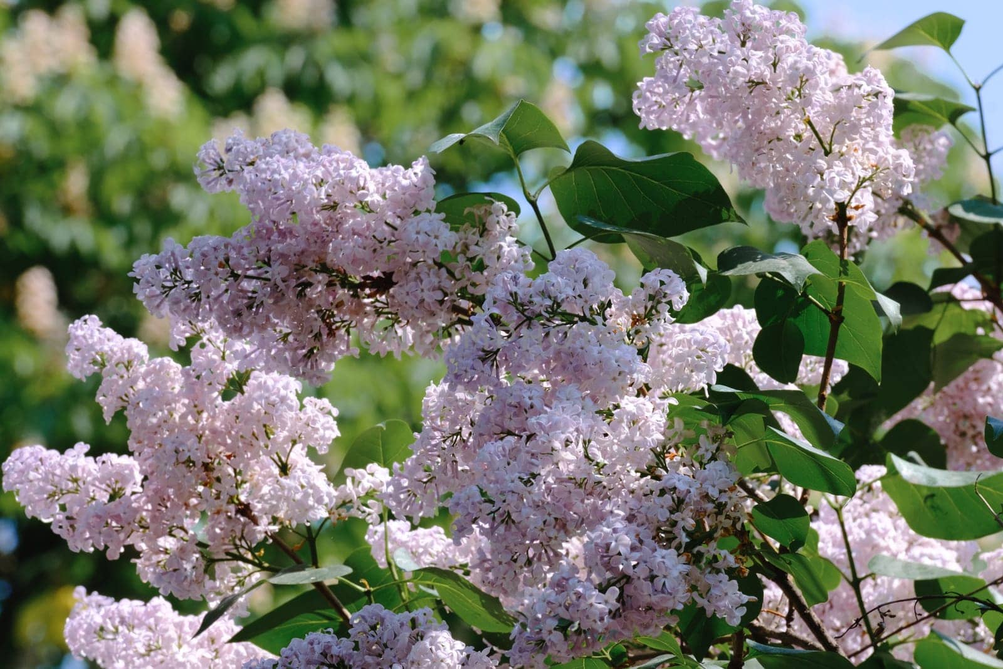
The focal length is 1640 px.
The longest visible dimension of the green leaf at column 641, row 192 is 7 cm.
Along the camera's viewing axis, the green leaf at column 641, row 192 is 64 cm out.
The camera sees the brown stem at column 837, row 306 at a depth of 65 cm.
